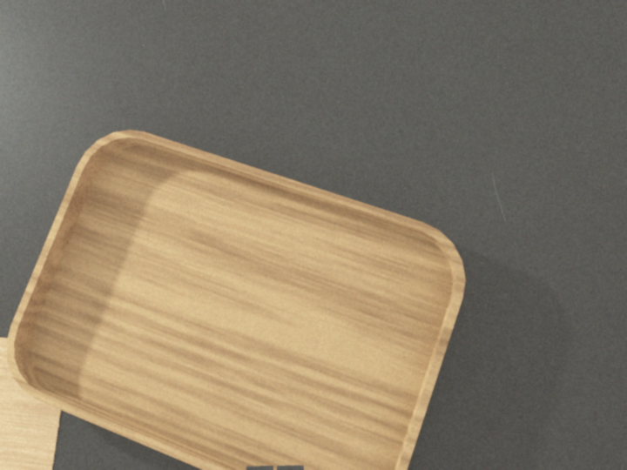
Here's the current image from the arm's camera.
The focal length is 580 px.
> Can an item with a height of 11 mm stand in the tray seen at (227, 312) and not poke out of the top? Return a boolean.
True
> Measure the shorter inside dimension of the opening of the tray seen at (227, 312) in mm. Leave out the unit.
185
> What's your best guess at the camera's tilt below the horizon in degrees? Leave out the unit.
79
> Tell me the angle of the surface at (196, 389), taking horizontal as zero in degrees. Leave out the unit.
0
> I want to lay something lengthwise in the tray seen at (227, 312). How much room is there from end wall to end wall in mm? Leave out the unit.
270
